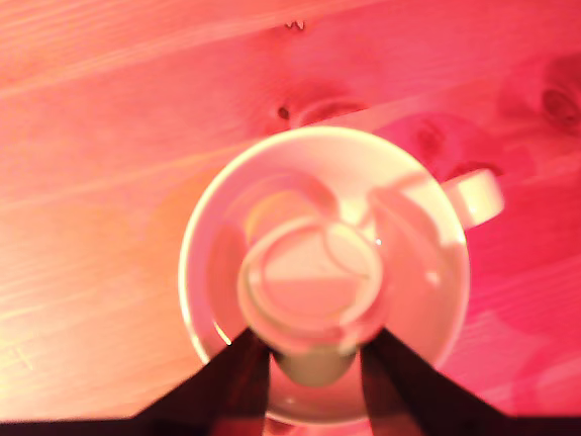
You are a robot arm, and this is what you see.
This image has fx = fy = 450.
1. How far into the scene is the small olive-gold capsule seen at (311, 290), counting from the camera? Use mm. Roughly is fine. Reply in plain English.
I'd say 102 mm.
2. How far into the scene is the spot at pixel (216, 148), counting from the camera? Use mm. Roughly is fine. Reply in plain English.
I'd say 207 mm.
3. How far into the scene is the spot at pixel (182, 384), counting from the camera? Use mm. Roughly is fine. Reply in plain English.
I'd say 89 mm.
4. How far into the scene is the spot at pixel (205, 27), counting from the camera? Use mm. Roughly is fine. Reply in plain English.
I'd say 210 mm.
5. How far into the scene is the spot at pixel (92, 417), counting from the camera? Use mm. Roughly is fine. Reply in plain English.
I'd say 195 mm.
